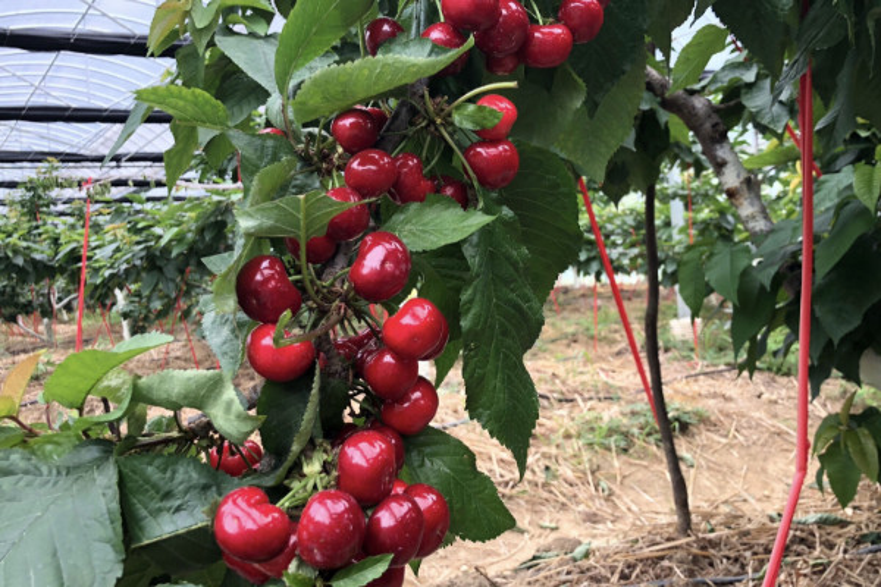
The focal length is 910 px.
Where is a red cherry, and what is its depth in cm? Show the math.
Position in the image: (331, 530)
Opposite edges: (319, 568), (341, 492)
Span in pixels = sqrt((341 - 319)^2 + (568 - 492)^2) = 79 px
Physical span ≈ 2.5 cm
Depth = focal length * physical span / span in pixels = 910 * 2.5 / 79 = 28.8 cm
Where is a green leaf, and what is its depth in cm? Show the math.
Position in the image: (499, 336)
Opposite edges: (497, 219), (520, 471)
Span in pixels = sqrt((520 - 497)^2 + (471 - 219)^2) = 253 px
Physical span ≈ 10.1 cm
Depth = focal length * physical span / span in pixels = 910 * 10.1 / 253 = 36.3 cm
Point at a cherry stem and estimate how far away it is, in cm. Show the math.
Position in the image: (477, 93)
Opposite edges: (438, 115), (516, 82)
Span in pixels = sqrt((516 - 438)^2 + (115 - 82)^2) = 85 px
Physical span ≈ 3.1 cm
Depth = focal length * physical span / span in pixels = 910 * 3.1 / 85 = 33.2 cm
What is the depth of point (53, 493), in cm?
31.6
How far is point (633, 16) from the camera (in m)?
0.418
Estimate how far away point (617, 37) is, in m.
0.422
